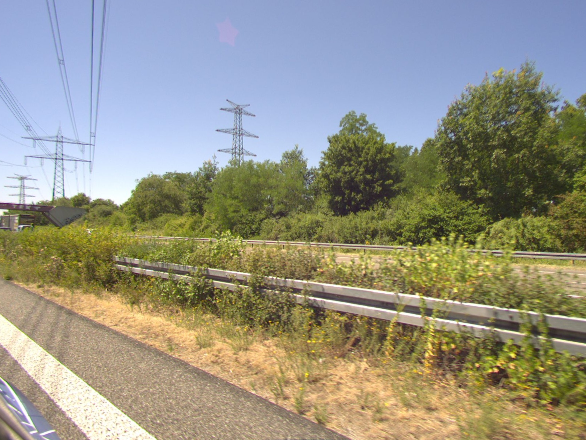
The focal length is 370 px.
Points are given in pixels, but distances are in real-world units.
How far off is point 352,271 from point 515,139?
16096mm

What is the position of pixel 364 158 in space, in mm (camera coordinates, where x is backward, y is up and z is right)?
(-31995, 5304, 6323)

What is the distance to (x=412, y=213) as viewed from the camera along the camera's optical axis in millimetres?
28820

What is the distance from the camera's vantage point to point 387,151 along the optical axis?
32.2m

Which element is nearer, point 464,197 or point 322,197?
point 464,197

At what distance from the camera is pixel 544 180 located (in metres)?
26.5

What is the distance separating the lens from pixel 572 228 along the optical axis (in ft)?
69.9

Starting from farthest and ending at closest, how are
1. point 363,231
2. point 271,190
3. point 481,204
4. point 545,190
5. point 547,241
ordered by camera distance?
1. point 271,190
2. point 363,231
3. point 481,204
4. point 545,190
5. point 547,241

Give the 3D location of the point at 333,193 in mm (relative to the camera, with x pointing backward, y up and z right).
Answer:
(-34021, 2443, 3759)

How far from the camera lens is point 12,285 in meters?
9.61

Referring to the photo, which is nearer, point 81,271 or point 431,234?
point 81,271

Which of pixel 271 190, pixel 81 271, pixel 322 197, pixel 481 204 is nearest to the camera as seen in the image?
pixel 81 271

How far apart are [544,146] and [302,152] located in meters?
26.8

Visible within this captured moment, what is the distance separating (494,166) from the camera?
26.0 m

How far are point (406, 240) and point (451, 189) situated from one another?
5.25 metres

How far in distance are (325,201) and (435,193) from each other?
37.4ft

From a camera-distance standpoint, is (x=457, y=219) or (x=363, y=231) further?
(x=363, y=231)

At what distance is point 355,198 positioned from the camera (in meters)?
31.9

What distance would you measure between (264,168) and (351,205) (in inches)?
494

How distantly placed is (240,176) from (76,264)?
3208cm

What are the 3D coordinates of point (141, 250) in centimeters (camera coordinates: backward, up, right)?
(-795, -64, -323)

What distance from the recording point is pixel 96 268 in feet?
29.8

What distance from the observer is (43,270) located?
982cm
